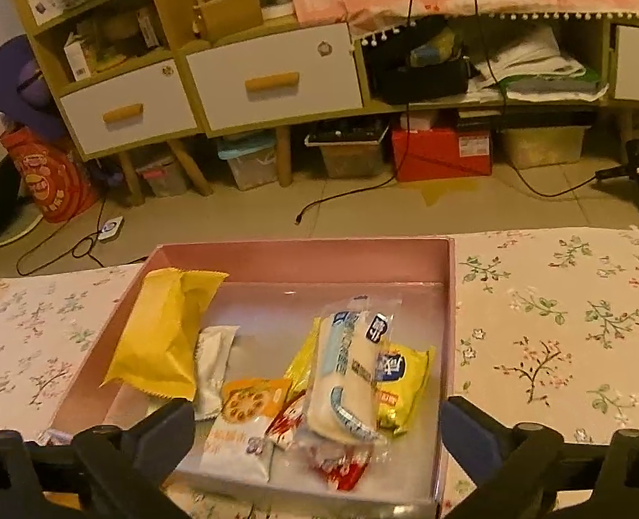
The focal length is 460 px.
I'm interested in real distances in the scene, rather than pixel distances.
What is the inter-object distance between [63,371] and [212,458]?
0.653 feet

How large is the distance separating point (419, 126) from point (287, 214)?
359mm

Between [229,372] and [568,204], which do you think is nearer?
[229,372]

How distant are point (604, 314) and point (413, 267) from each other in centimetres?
15.2

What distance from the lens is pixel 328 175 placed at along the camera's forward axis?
3.752 feet

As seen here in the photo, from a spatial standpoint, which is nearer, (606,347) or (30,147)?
(606,347)

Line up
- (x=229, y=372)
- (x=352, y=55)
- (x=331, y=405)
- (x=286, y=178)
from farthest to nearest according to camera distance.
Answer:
1. (x=286, y=178)
2. (x=352, y=55)
3. (x=229, y=372)
4. (x=331, y=405)

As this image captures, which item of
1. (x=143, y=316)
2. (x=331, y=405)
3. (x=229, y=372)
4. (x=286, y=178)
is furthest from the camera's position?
(x=286, y=178)

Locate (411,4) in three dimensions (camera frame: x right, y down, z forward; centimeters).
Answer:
(17.8, -50.5, 79.6)

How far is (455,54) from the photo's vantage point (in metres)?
0.841

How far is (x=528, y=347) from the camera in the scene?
28.7 centimetres

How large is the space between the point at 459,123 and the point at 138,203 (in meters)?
0.877

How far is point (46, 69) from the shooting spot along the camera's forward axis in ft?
3.172

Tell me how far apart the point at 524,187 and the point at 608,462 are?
99.4 centimetres

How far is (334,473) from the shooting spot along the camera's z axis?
0.728 feet

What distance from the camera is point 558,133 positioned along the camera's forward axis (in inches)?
36.89

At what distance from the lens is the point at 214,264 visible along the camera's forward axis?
1.267 feet

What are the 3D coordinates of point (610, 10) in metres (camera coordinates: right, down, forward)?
(0.579, -0.515, 0.690)

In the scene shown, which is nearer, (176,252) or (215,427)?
(215,427)

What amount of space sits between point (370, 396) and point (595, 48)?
94.0cm

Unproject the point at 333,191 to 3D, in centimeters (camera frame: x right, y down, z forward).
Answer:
(3.4, -16.3, 109.3)

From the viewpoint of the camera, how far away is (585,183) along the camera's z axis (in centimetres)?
91.8

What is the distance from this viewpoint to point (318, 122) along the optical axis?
1045 mm
